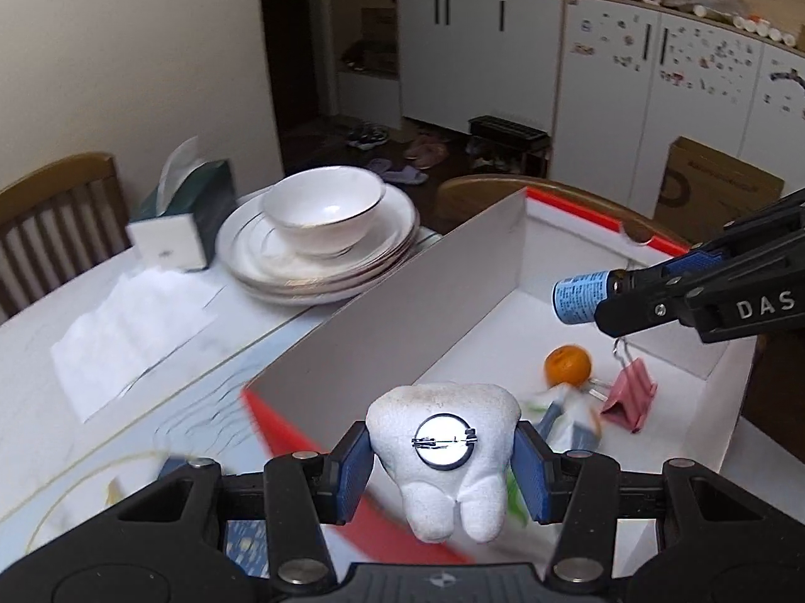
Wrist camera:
Suppose the image is mirrored so that its top and bottom trade places. Is the bottle at 582,297 then on the left or right side?
right
Would the test x < width / 2 evaluate to true for the pink binder clip?
no
Turned a quarter turn counterclockwise, would the pink binder clip sit above the white plush tooth in the picture?
yes
If someone looks at a mirrored copy of this photo, which side, right or left, should they search for the bottle at 582,297?
left
Reading this photo right to left, which comes first, the orange ball or the white plush tooth?
the orange ball
If the arm drove the camera straight at either of the pink binder clip or the bottle at 582,297 at the same speed, which would leave less time to stop before impact?
the bottle
